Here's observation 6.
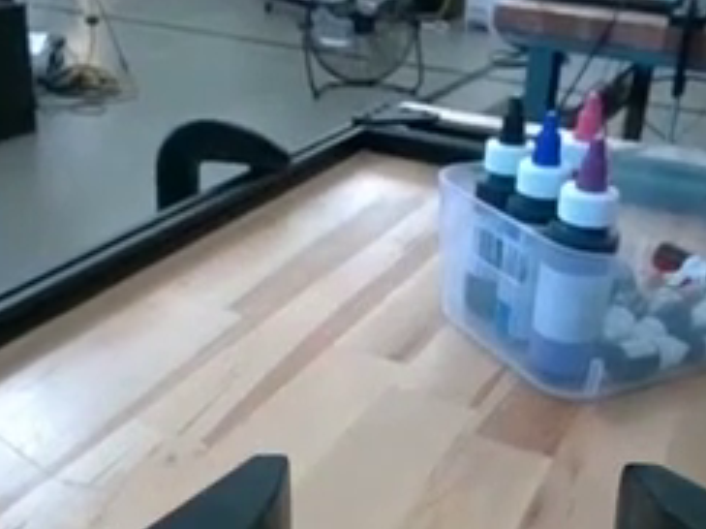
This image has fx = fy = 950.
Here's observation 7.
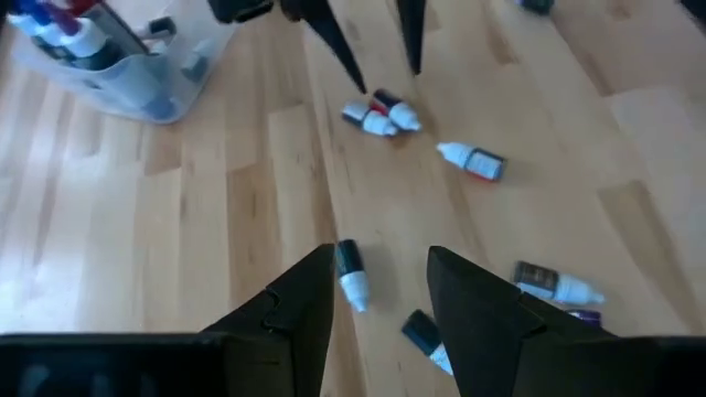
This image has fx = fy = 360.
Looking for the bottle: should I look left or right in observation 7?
right
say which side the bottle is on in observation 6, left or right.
right
